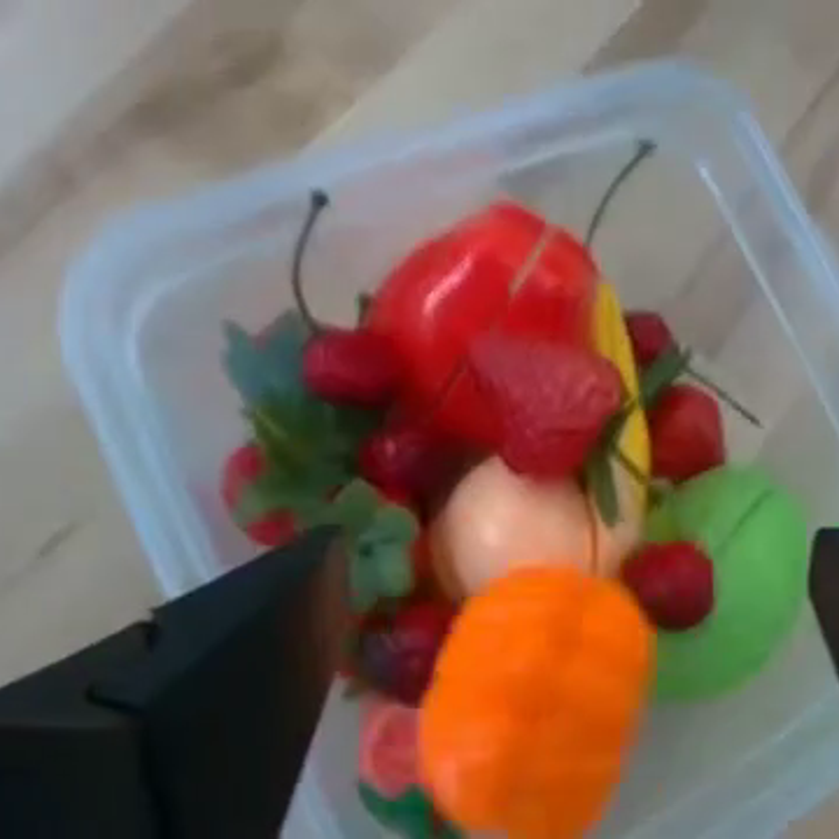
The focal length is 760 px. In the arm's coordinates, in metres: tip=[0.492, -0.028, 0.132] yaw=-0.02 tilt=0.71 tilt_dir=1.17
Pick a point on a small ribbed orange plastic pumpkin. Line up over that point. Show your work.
Small ribbed orange plastic pumpkin: pixel (532, 707)
Where the gripper would land: (491, 588)
Error right in the picture ≈ 0.005 m
Error up in the picture ≈ -0.023 m
Picture right, in the arm's axes = (cos(yaw), sin(yaw)) = (cos(-0.02), sin(-0.02)) = (1.000, -0.020)
Picture up, in the arm's axes = (-sin(yaw), cos(yaw)) = (0.020, 1.000)
Move = error right · picture right + error up · picture up = 0.005 · (1.000, -0.020) + (-0.023) · (0.020, 1.000) = (0.005, -0.023) m
Target = tip + move = (0.492, -0.028) + (0.005, -0.023) = (0.497, -0.051) m
Distance to move = √(0.005² + (-0.023)²) = 0.024 m
Lined up already (within 0.02 m)? 0.024 ≥ 0.02, so no
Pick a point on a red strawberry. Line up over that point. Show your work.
Red strawberry: pixel (672, 569)
Where the gripper would land: (491, 588)
Error right in the picture ≈ 0.045 m
Error up in the picture ≈ 0.006 m
Picture right, in the arm's axes = (cos(yaw), sin(yaw)) = (cos(-0.02), sin(-0.02)) = (1.000, -0.020)
Picture up, in the arm's axes = (-sin(yaw), cos(yaw)) = (0.020, 1.000)
Move = error right · picture right + error up · picture up = 0.045 · (1.000, -0.020) + 0.006 · (0.020, 1.000) = (0.045, 0.005) m
Target = tip + move = (0.492, -0.028) + (0.045, 0.005) = (0.537, -0.023) m
Distance to move = √(0.045² + 0.005²) = 0.045 m
Lined up already (within 0.02 m)? 0.045 ≥ 0.02, so no
